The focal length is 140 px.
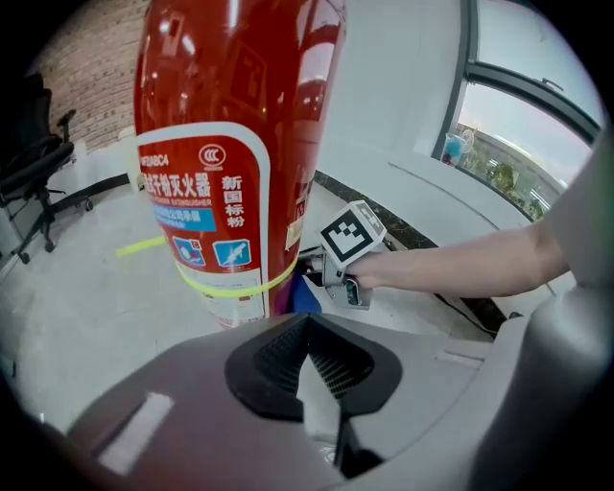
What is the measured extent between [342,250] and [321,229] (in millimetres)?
39

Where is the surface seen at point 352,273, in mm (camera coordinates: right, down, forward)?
(73, 47, 216)

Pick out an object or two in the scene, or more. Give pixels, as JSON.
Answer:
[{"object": "cloth", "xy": [305, 298]}]

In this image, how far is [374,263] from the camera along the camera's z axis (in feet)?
0.652

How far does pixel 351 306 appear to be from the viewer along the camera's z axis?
219mm

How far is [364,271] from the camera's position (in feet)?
0.677

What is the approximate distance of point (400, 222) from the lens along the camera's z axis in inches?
23.41

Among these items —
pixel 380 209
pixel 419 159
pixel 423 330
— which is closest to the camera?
pixel 423 330

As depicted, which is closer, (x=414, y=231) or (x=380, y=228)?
(x=380, y=228)

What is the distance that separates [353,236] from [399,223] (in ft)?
1.868

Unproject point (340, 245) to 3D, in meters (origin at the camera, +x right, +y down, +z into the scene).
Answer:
(0.044, 0.003, 0.185)

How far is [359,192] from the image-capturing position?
0.762 m

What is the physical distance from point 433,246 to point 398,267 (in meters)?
0.501

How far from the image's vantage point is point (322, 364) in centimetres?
8.6

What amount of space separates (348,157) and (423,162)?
1.436 feet

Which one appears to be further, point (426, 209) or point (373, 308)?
point (426, 209)

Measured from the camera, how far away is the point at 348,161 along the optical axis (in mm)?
782

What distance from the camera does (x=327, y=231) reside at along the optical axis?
0.189 metres
